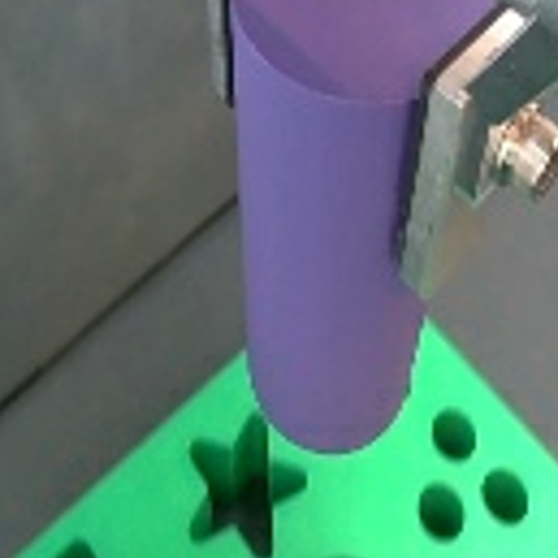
- Estimate, in the real 3D scene, the distance from the spot at <84, 287> to the spot at <101, 49>.
- 4.2 inches.
- Along the viewing direction, how far away is the spot at <287, 2>?
- 5.2 inches.
- Tell me which of the spot at <391, 465> and the spot at <101, 49> is more distant from the lens.
- The spot at <101, 49>.
- For the spot at <490, 235> and the spot at <36, 339>, which is farther from the camera?
- The spot at <490, 235>.
- Need depth of the spot at <153, 304> from the camera.
- 16.5 inches.
- depth of the spot at <84, 287>
- 15.9 inches.
- What is the direct line distance between the spot at <287, 2> and the spot at <153, 304>?
- 12.0 inches.
- Estimate the true distance between the spot at <36, 339> and the spot at <391, 465>.
- 8.2 inches.
